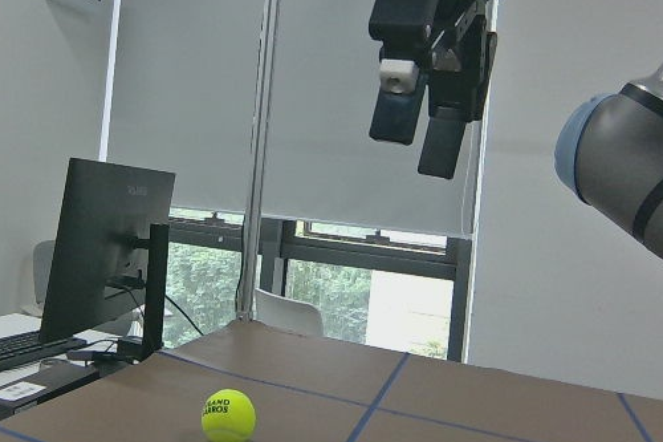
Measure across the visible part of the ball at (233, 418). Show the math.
True size ≈ 6.6 cm
Endpoints: (202, 418), (255, 418)
Size in pixels = 255 − 202 = 53 px
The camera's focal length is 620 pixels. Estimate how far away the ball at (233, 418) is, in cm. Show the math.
Depth = focal length × true size ÷ size in pixels = 620 × 6.6 ÷ 53 = 77.2 cm
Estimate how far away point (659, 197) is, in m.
0.423
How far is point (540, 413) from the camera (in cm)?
101.4
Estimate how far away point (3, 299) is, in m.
2.434
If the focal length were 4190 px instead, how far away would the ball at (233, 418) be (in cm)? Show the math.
Depth = focal length × true size ÷ size in pixels = 4190 × 6.6 ÷ 53 = 521.8 cm
